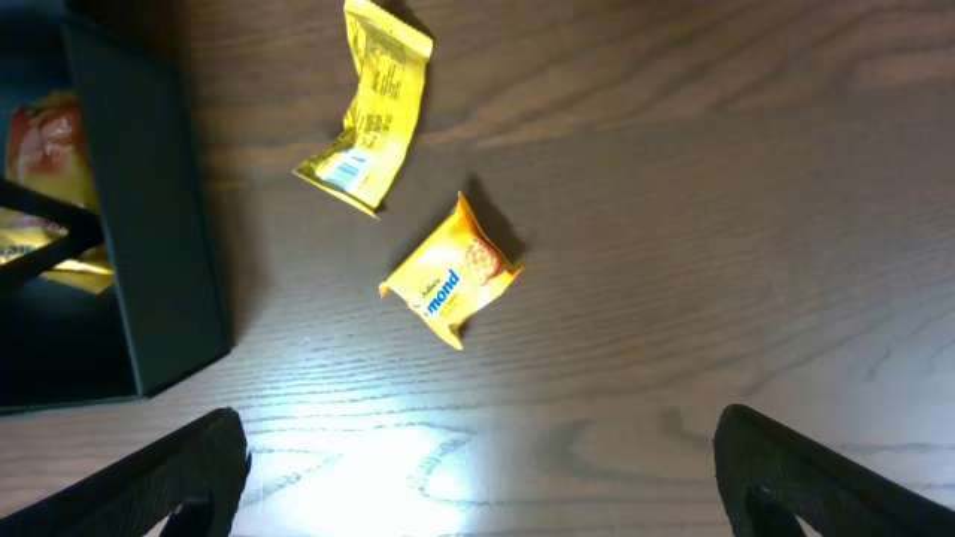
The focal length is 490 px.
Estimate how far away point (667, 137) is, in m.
0.291
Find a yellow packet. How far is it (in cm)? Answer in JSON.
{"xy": [455, 275], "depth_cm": 27.6}
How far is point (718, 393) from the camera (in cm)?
30.9
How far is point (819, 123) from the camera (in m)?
0.288
